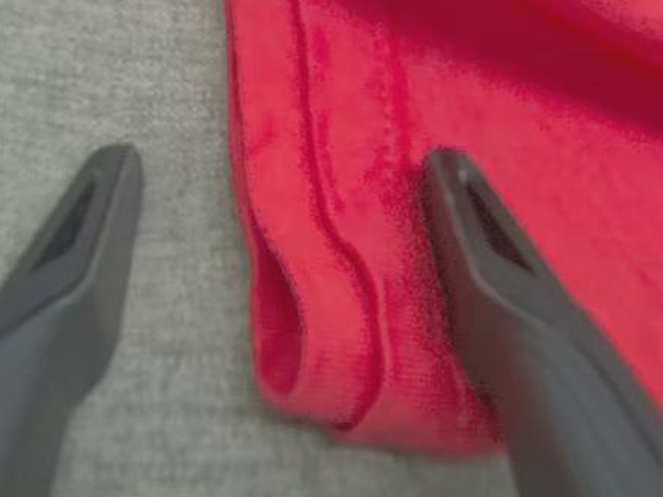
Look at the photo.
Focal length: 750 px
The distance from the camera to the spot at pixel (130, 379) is 8.7 centimetres.
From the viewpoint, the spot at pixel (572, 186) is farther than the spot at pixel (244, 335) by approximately 2.2 centimetres.
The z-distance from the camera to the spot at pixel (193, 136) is 10.2 centimetres.
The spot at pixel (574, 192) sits 11.6 centimetres from the camera.
